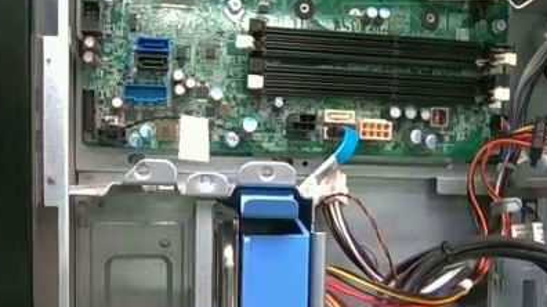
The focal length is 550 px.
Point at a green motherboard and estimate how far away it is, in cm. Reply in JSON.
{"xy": [249, 3], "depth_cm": 30.4}
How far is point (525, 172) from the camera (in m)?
0.31
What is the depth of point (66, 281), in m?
0.15
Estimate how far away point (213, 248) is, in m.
0.17
